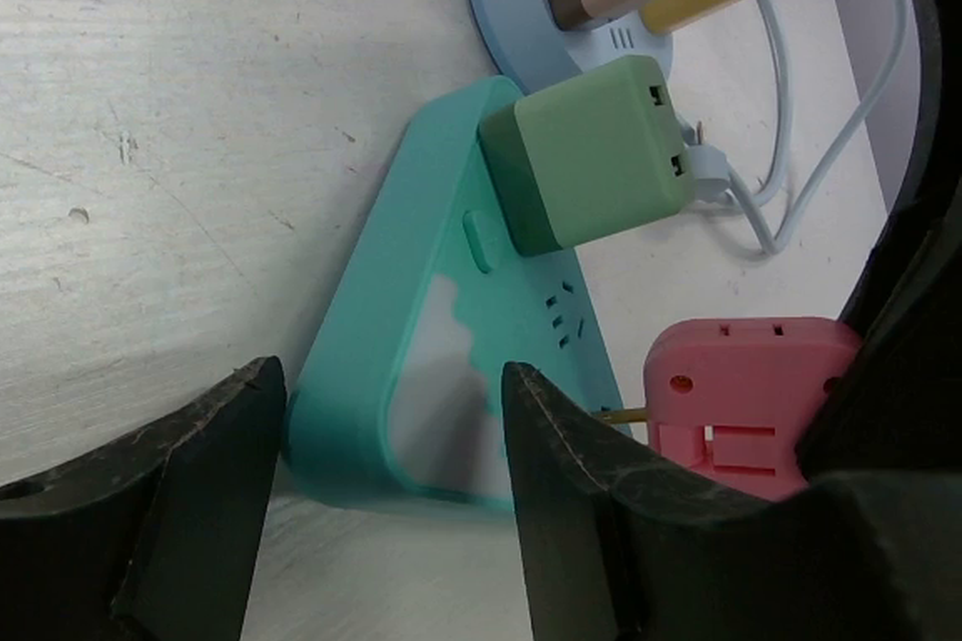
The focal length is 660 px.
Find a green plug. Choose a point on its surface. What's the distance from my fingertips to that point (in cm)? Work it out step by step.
Where the fingertips would meet: at (391, 377), depth: about 14.9 cm
Green plug: at (585, 154), depth: about 16.6 cm
Forward = object depth - fingertip depth = 16.6 - 14.9 = 1.7 cm
Right of the fingertips: about 4.9 cm
Down from the fingertips: about -5.4 cm
Distance = sqrt(forward^2 + right^2 + down^2) = sqrt(1.7^2 + 4.9^2 + (-5.4)^2) = 7.5 cm
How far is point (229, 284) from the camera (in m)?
0.17
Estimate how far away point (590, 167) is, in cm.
16.6
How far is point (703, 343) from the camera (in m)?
0.17
